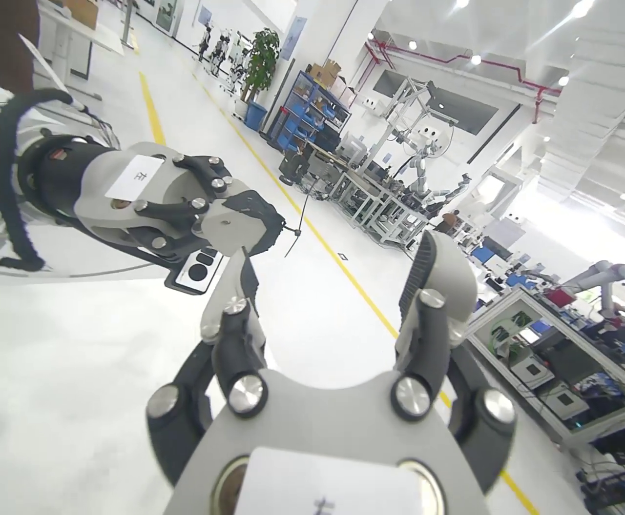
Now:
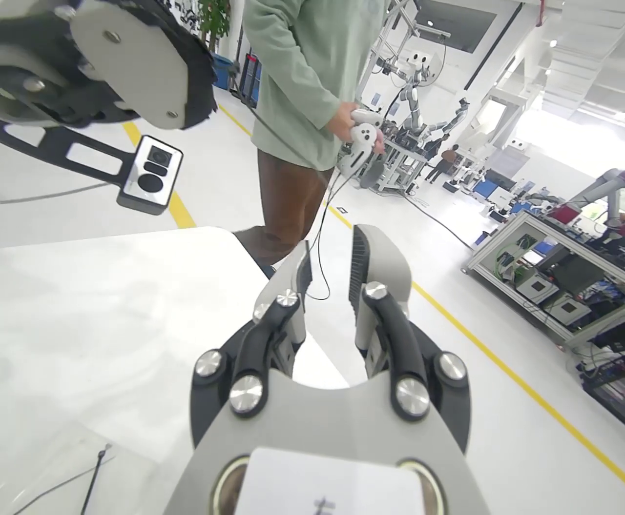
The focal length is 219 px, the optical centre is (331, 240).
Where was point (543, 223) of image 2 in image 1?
[538, 303]
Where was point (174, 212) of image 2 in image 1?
hidden
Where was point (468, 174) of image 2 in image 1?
[466, 238]
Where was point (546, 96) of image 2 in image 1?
[540, 181]
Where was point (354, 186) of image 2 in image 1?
[358, 234]
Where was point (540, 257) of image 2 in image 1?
[536, 336]
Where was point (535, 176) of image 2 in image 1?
[530, 250]
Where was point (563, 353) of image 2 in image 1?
[561, 454]
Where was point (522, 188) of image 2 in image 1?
[518, 260]
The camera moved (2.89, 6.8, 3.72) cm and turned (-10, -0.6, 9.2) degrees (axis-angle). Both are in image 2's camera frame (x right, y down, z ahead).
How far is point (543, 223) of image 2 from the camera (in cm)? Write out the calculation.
Match in image 1: (538, 303)
Lens distortion: small
Corrected for the turn = (538, 303) rotated by (10, 0.6, -9.2) degrees = (542, 231)
Shift in y = 231 - 223 = 8 px, too small to triangulate
Estimated depth ≈ 234.1 cm
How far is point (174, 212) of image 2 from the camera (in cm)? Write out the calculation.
Match in image 1: hidden, so can't triangulate
Estimated depth ≈ 148.9 cm
